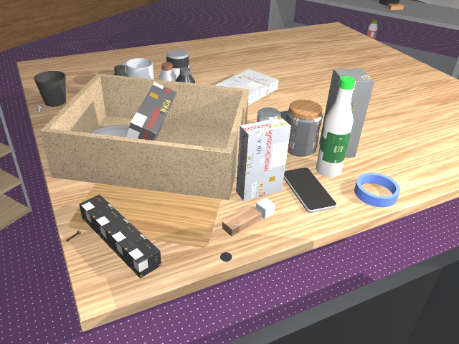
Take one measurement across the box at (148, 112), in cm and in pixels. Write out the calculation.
True span ~ 6.0 cm
Edges: (138, 108), (164, 120)
Apparent span = sqrt((164 - 138)**2 + (120 - 108)**2) = 29 px
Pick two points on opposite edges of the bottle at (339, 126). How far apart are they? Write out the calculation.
True span ~ 5.8 cm
Edges: (324, 123), (351, 129)
Apparent span = sqrt((351 - 324)**2 + (129 - 123)**2) = 28 px
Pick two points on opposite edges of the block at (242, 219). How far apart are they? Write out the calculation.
True span ~ 8.0 cm
Edges: (224, 230), (258, 211)
Apparent span = sqrt((258 - 224)**2 + (230 - 211)**2) = 39 px
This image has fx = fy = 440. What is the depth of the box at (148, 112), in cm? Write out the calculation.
Depth = focal length * true span / apparent span = 440 * 6.0 / 29 = 91.0 cm
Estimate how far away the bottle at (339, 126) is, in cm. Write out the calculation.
Depth = focal length * true span / apparent span = 440 * 5.8 / 28 = 91.1 cm
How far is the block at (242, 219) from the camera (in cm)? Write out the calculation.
Depth = focal length * true span / apparent span = 440 * 8.0 / 39 = 90.3 cm
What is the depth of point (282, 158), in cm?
90.7
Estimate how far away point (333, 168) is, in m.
1.00
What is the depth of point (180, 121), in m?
1.17
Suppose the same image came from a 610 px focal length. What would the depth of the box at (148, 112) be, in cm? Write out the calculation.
Depth = focal length * true span / apparent span = 610 * 6.0 / 29 = 126.2 cm
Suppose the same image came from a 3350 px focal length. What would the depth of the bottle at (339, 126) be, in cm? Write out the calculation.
Depth = focal length * true span / apparent span = 3350 * 5.8 / 28 = 693.9 cm
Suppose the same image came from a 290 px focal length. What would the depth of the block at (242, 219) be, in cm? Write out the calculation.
Depth = focal length * true span / apparent span = 290 * 8.0 / 39 = 59.5 cm
